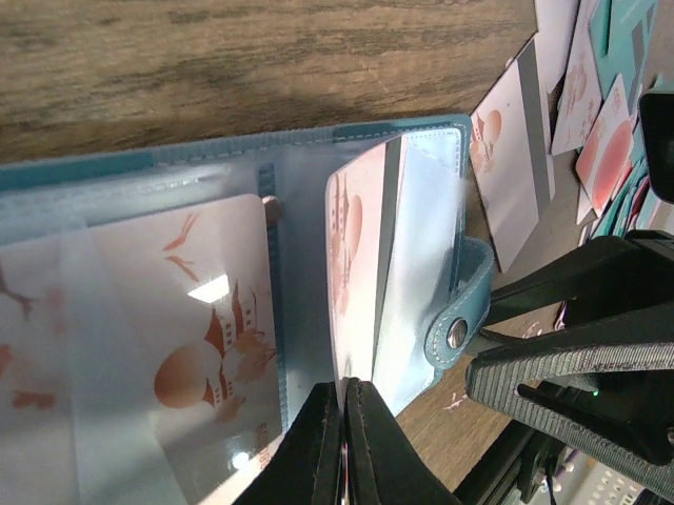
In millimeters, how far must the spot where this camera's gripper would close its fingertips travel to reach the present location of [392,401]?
40

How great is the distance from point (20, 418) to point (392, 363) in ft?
0.289

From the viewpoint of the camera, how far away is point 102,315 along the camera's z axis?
0.066m

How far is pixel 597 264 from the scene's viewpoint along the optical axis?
0.505ft

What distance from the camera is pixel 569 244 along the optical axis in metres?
0.251

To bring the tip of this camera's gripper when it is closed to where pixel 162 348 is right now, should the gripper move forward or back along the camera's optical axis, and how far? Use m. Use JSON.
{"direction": "back", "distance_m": 0.020}

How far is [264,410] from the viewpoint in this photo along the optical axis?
0.099 meters

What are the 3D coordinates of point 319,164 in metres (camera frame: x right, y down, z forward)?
(-0.005, -0.019, 0.088)

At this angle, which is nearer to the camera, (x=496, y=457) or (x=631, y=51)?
(x=631, y=51)

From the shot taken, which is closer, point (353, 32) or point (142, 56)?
point (142, 56)

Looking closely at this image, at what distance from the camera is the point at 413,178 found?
0.108 m

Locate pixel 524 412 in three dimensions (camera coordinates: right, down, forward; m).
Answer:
(0.060, 0.051, 0.134)

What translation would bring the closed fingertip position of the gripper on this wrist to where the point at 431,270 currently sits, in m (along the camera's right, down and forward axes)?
(0.027, -0.030, 0.031)

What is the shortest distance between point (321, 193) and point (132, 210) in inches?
1.47

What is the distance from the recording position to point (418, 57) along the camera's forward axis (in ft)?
0.358

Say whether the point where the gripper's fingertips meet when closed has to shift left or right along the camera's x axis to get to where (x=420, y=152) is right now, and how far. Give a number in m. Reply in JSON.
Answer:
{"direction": "right", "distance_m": 0.020}

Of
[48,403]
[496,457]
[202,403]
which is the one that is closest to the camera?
[48,403]

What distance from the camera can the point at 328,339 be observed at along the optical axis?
0.325ft

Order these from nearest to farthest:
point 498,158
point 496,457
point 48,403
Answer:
point 48,403
point 498,158
point 496,457

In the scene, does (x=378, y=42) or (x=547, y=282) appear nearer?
(x=378, y=42)

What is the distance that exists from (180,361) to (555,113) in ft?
0.588

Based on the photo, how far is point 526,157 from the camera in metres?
0.171

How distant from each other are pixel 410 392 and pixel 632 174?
268mm

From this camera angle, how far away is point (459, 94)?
0.126m

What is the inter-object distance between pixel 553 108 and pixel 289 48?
0.139 meters

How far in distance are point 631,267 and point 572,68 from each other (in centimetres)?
8.7

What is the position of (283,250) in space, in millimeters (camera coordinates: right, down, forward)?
(-12, -1, 88)
